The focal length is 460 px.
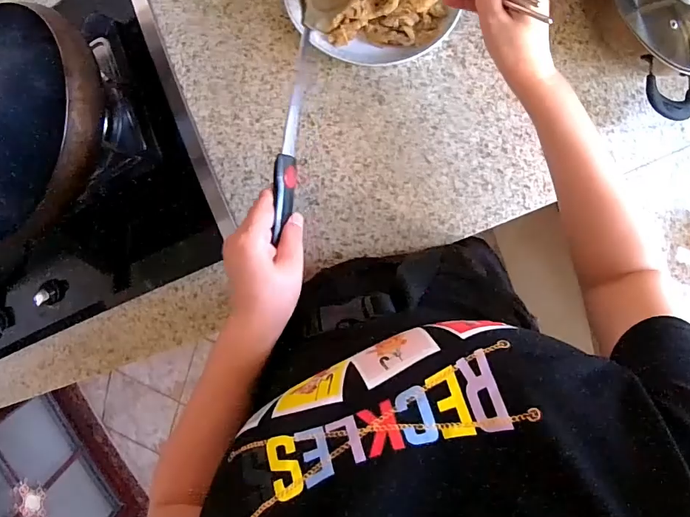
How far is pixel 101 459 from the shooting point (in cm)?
159.3

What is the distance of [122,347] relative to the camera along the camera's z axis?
0.605 meters

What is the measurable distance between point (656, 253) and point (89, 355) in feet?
2.737

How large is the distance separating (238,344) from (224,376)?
31 millimetres

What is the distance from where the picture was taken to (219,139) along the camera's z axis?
528mm

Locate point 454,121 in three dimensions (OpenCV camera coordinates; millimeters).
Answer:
(127, -158, 503)

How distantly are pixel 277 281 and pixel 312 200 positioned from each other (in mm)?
187

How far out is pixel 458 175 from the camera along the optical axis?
0.514 m

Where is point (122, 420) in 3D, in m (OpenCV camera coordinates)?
(-0.934, 0.684, 1.669)

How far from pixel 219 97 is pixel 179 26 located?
117 millimetres

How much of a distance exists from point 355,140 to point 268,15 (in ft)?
0.627

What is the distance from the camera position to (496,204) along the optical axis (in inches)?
20.35

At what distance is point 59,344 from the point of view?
0.610 m

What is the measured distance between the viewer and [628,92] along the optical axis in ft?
1.564

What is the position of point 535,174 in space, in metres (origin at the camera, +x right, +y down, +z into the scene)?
(0.227, -0.100, 0.506)

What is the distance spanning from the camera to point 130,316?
596 mm

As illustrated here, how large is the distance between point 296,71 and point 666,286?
0.573 metres

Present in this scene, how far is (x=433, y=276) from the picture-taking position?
1.368 feet
